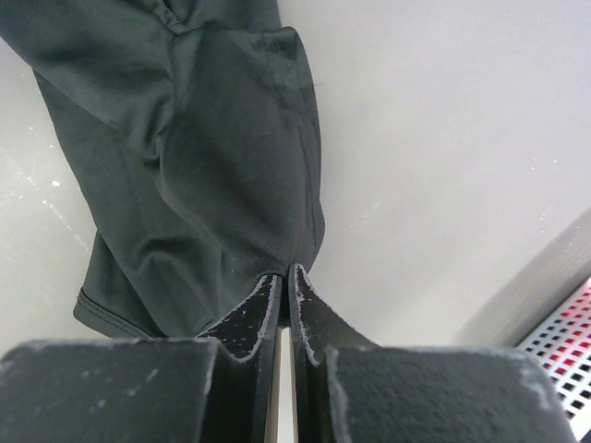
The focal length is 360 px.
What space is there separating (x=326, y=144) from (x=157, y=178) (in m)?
0.122

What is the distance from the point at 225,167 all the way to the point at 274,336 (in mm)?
148

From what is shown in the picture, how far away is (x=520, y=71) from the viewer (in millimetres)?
317

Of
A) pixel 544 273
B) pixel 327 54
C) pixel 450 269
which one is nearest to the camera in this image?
pixel 327 54

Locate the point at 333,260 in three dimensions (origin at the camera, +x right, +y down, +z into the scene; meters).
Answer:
(0.030, 0.028, 0.284)

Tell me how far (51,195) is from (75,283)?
5.8 centimetres

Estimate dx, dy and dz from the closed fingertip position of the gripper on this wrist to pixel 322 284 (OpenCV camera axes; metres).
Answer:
(0.025, 0.027, 0.134)

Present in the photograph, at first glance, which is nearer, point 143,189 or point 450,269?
point 143,189

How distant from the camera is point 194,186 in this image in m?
0.206

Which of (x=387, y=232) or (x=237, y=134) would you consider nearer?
(x=237, y=134)

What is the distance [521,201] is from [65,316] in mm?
383

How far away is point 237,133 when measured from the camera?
0.220 m

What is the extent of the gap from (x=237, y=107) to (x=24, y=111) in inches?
4.94

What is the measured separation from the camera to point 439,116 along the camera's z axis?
297 mm

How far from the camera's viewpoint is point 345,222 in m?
0.283

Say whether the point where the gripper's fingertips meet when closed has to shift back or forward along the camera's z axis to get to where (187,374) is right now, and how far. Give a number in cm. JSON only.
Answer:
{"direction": "back", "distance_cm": 11.7}

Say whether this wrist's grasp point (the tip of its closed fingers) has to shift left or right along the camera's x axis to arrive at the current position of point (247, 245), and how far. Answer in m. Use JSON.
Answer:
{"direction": "left", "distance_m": 0.022}

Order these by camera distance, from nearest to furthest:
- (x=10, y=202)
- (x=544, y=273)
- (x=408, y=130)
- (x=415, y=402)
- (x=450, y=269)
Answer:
(x=415, y=402)
(x=10, y=202)
(x=408, y=130)
(x=450, y=269)
(x=544, y=273)

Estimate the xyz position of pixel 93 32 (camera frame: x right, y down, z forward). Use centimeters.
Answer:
(-11.5, -10.9, 20.3)

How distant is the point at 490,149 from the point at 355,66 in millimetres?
145

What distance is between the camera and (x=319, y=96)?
265 millimetres

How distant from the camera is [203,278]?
24.2 centimetres

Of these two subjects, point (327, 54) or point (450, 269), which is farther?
point (450, 269)

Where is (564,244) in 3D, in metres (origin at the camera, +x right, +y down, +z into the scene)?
(0.270, 0.020, 0.359)

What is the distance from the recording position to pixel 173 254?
240 millimetres

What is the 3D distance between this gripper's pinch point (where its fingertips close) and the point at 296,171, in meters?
0.099

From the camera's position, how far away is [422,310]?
31.5 cm
